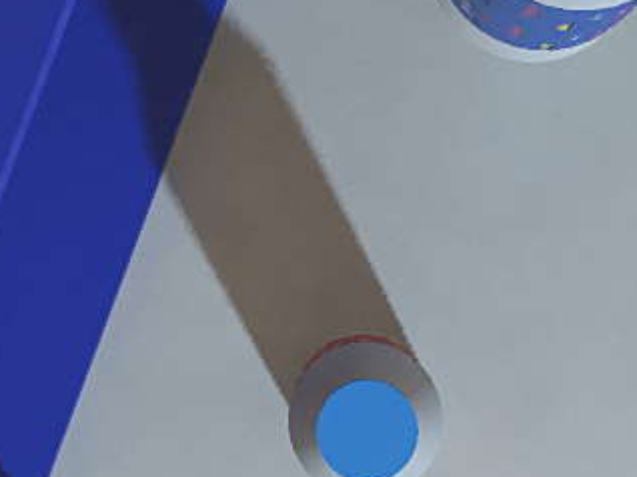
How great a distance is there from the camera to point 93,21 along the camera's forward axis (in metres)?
0.72

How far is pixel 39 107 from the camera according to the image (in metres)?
0.72

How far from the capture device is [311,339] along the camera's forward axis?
2.393 feet

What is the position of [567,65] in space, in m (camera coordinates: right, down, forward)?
(0.090, -0.063, 0.729)

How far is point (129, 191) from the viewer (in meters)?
0.72

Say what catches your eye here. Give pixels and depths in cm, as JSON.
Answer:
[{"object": "bottle", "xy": [365, 417], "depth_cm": 59.6}]

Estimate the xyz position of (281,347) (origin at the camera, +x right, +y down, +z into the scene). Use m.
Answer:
(-0.013, 0.039, 0.729)

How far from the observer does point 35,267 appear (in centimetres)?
72.0

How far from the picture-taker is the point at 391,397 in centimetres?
59.6

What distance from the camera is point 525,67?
2.394 ft

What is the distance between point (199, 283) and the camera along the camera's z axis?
0.73 m
